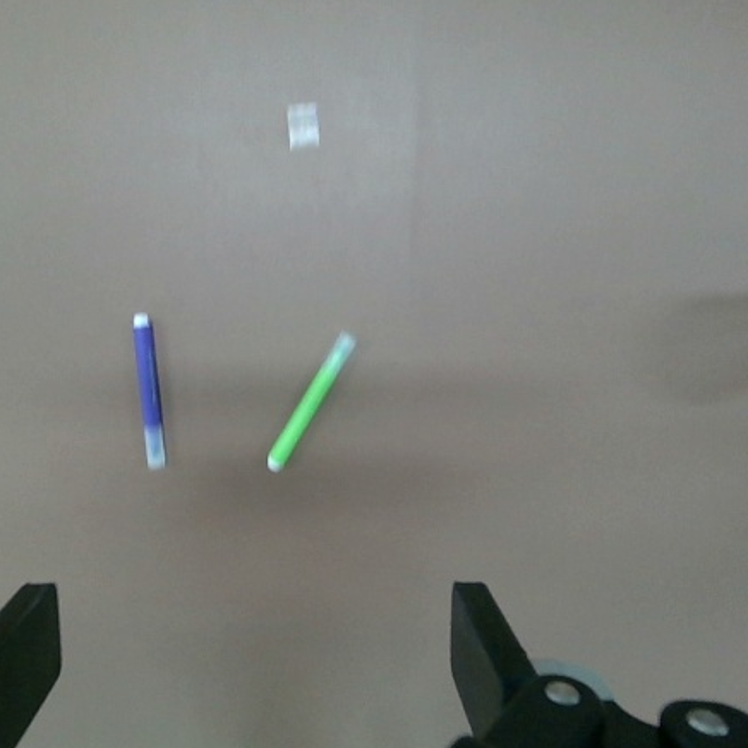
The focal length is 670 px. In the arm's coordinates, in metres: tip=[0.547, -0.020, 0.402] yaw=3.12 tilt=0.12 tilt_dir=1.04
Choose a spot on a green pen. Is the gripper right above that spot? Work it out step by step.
Green pen: at (321, 383)
Where the gripper would land: (314, 327)
Error right in the image: about 0.005 m
Error up in the image: about -0.048 m
Image right, in the arm's axes = (cos(yaw), sin(yaw)) = (cos(3.12), sin(3.12)) = (-1.000, 0.022)
Image up, in the arm's axes = (-sin(yaw), cos(yaw)) = (-0.022, -1.000)
Move = error right * image right + error up * image up = 0.005 * (-1.000, 0.022) + (-0.048) * (-0.022, -1.000) = (-0.004, 0.048) m
New position = tip + move = (0.547, -0.020) + (-0.004, 0.048) = (0.543, 0.028) m
Distance to move = sqrt((-0.004)^2 + 0.048^2) = 0.048 m
Lined up (within 0.02 m)? 0.048 >= 0.02, so no
